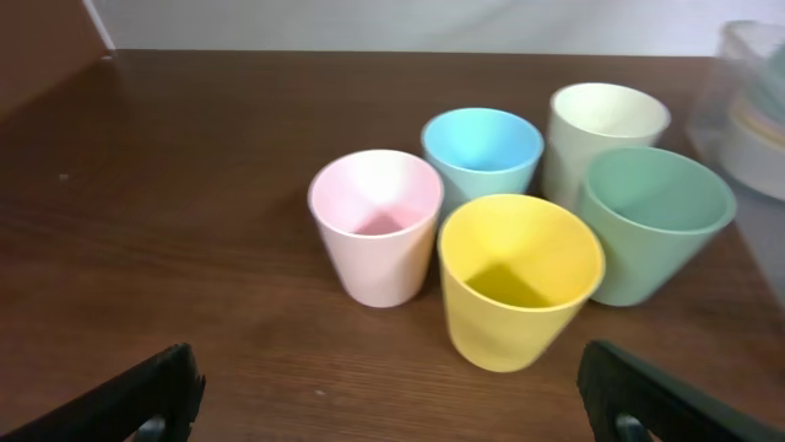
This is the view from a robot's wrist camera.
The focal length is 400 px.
If you sort the pink cup near 374,194 and the pale yellow-green cup near 521,258 by x ascending, which is at index 0, the pink cup near 374,194 or the pale yellow-green cup near 521,258?
the pink cup

Is the pale yellow-green cup near 521,258 closer to the image's right edge than to its left edge?
yes

Which is nearer to bumping into the top border of the picture: the pale yellow-green cup near 521,258 or the blue cup near 481,141?
the blue cup

